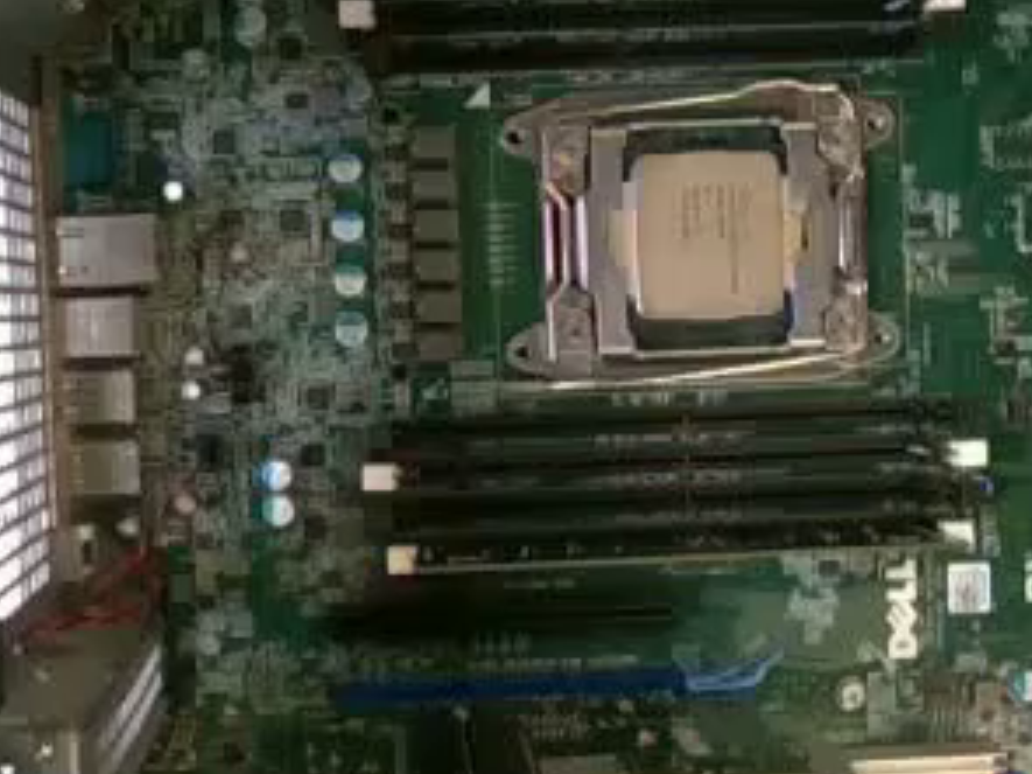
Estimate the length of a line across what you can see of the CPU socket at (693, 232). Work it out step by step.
Physical size ≈ 8.2 cm
Endpoints: (545, 235), (863, 229)
Size in the image = sqrt((863 - 545)^2 + (235 - 229)^2) = 318 px
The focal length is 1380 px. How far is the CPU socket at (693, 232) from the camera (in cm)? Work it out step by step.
Depth = focal length * physical size / size in the image = 1380 * 8.2 / 318 = 35.6 cm
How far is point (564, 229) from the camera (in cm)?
35.3
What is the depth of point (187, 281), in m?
0.358
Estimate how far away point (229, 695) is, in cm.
35.9
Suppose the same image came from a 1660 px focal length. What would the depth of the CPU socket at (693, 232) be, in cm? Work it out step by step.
Depth = focal length * physical size / size in the image = 1660 * 8.2 / 318 = 42.8 cm
